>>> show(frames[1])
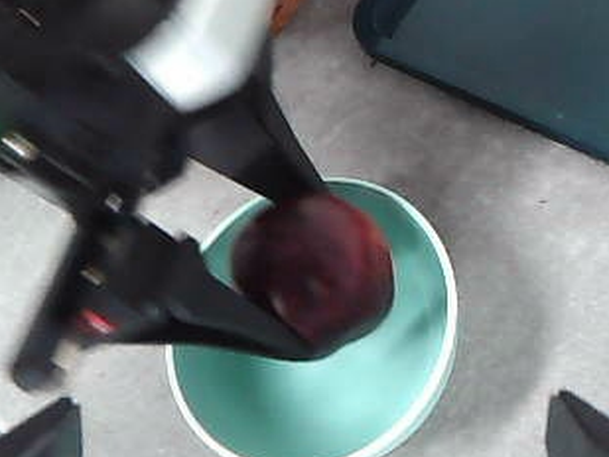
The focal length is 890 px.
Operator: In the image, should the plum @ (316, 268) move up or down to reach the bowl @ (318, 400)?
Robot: Down
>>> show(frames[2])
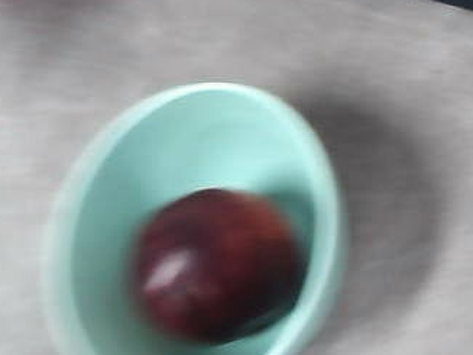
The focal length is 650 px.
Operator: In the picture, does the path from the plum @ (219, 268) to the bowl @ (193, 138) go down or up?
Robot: Up
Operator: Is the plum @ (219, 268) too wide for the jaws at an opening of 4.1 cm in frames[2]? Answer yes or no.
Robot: Yes
